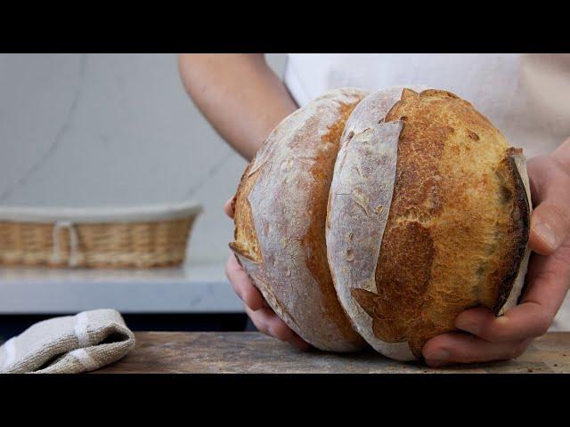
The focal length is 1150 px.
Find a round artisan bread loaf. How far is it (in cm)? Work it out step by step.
Pixel: (425, 218)
Endpoints: (414, 357), (433, 90)
Span in pixels = √((433 - 414)² + (357 - 90)²) = 268 px
Physical span ≈ 23.5 cm
Distance from the camera = focal length × physical span / span in pixels = 1150 × 23.5 / 268 = 100.8 cm
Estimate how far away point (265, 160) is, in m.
1.131
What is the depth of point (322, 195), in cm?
108.0
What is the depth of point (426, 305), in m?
1.016
